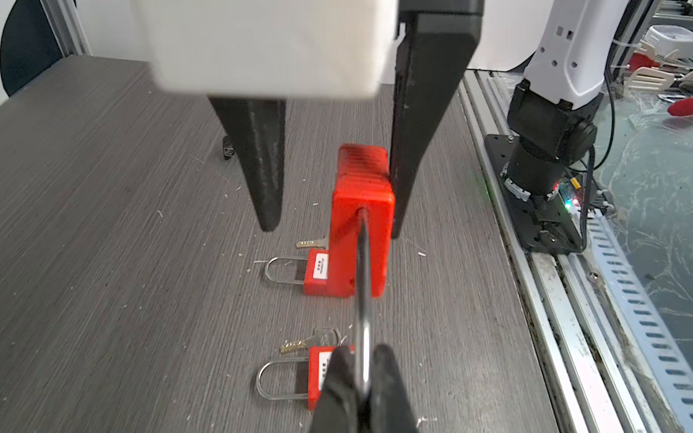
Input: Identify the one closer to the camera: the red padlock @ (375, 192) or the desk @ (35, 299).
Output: The red padlock.
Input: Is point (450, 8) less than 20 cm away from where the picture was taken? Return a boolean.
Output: True
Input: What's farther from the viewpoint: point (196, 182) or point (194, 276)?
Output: Point (196, 182).
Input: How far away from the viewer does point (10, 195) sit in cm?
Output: ~46 cm.
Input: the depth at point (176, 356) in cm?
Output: ~35 cm.
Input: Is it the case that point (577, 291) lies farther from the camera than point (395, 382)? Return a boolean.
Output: True
